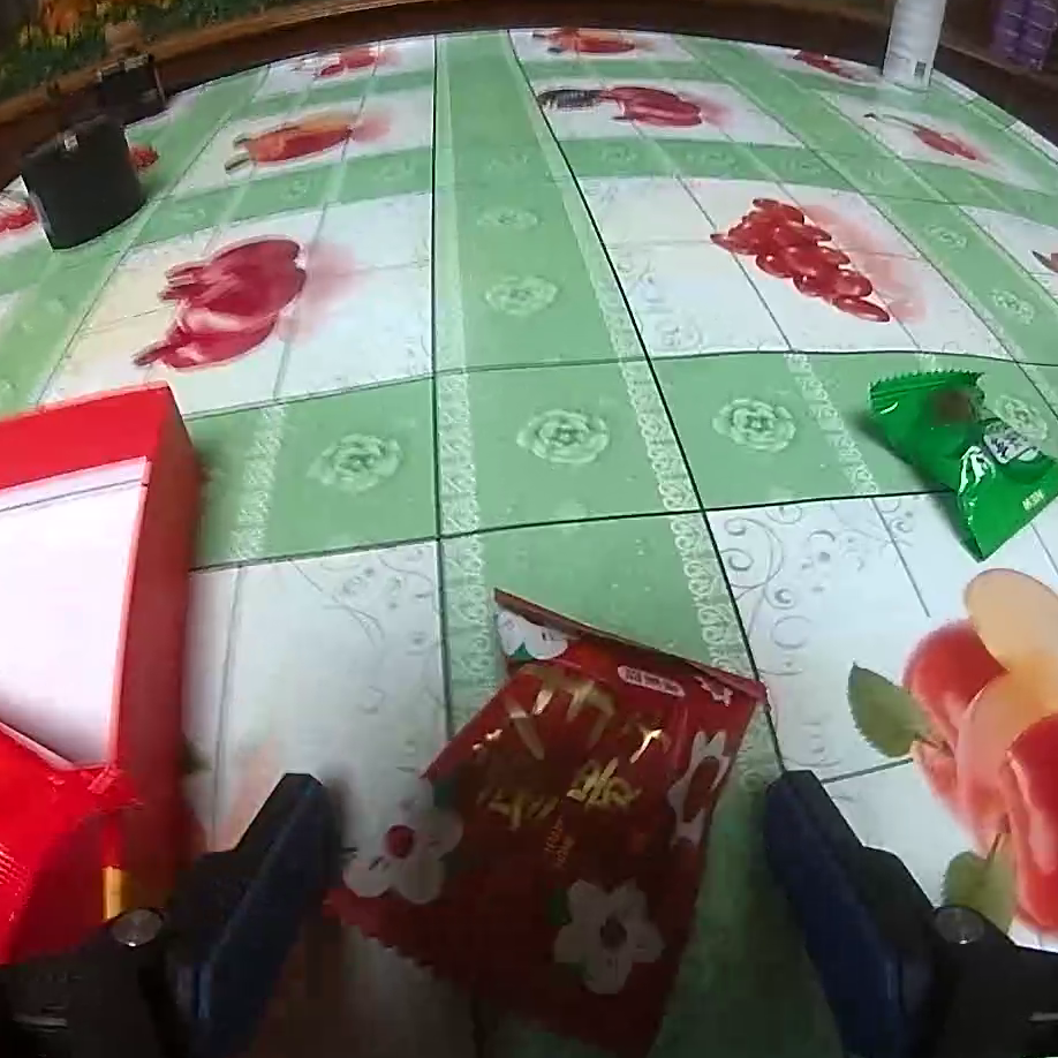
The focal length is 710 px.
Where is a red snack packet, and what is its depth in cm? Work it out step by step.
Position in the image: (581, 806)
Edge pixels: (424, 775), (704, 877)
Span in pixels = √((704 − 424)² + (877 − 775)²) = 298 px
Real span ≈ 5.2 cm
Distance = focal length × real span / span in pixels = 710 × 5.2 / 298 = 12.4 cm
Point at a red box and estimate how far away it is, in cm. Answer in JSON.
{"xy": [156, 482], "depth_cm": 13.4}
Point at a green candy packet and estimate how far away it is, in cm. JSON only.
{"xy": [974, 460], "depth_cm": 15.2}
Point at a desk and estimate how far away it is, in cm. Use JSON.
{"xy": [534, 297], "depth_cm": 21.1}
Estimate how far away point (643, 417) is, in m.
0.18
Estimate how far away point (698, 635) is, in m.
0.14
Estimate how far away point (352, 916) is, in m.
0.11
